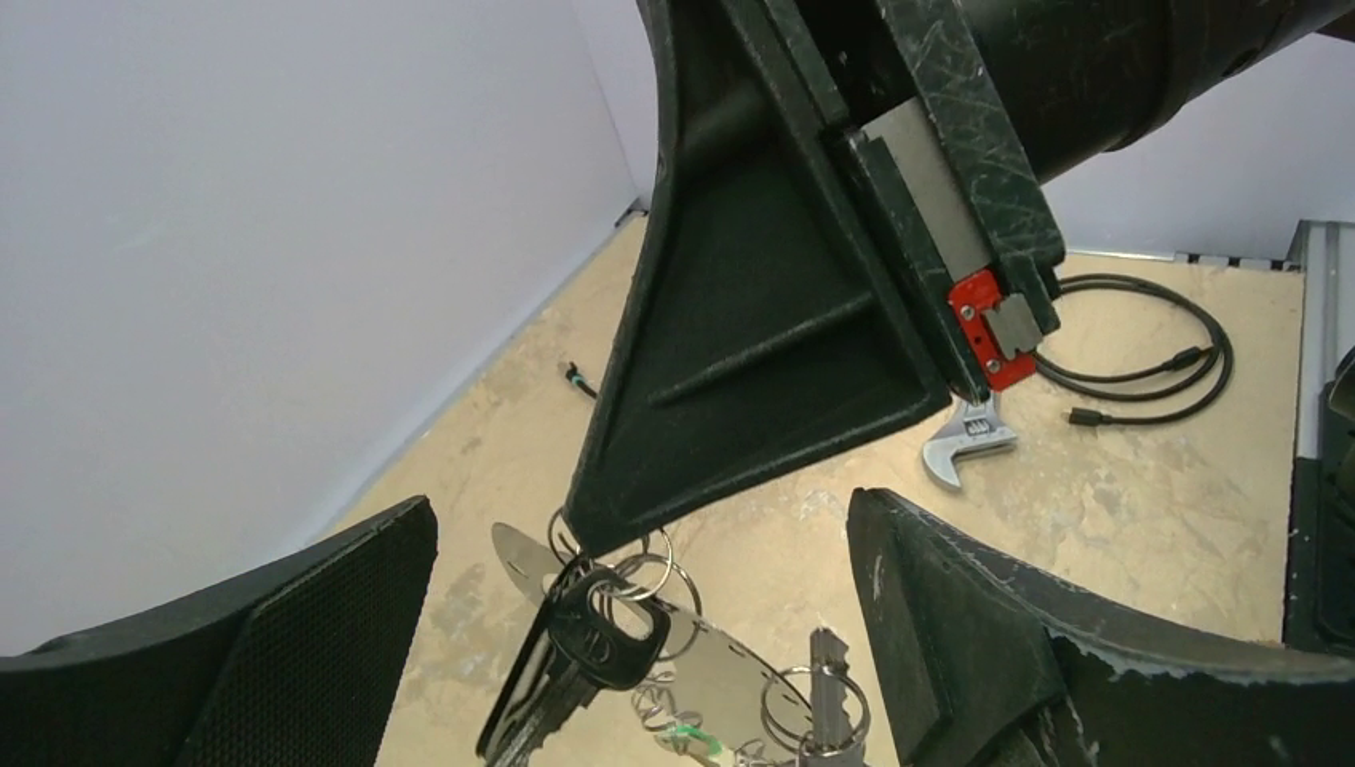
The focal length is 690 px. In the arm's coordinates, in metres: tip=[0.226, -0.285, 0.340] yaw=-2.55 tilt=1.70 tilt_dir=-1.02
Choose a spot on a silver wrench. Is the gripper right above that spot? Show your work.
Silver wrench: at (975, 435)
Going straight down, the gripper lands at: (651, 502)
Gap right in the image: about 0.147 m
Gap up in the image: about 0.269 m
Image right, in the arm's axes = (cos(yaw), sin(yaw)) = (cos(-2.55), sin(-2.55)) = (-0.830, -0.558)
Image up, in the arm's axes = (-sin(yaw), cos(yaw)) = (0.558, -0.830)
Move = gap right * image right + gap up * image up = 0.147 * (-0.830, -0.558) + 0.269 * (0.558, -0.830) = (0.028, -0.305) m
Target = tip + move = (0.226, -0.285) + (0.028, -0.305) = (0.254, -0.590) m
Distance to move = sqrt(0.028^2 + (-0.305)^2) = 0.306 m
Lined up (within 0.02 m)? 0.306 >= 0.02, so no
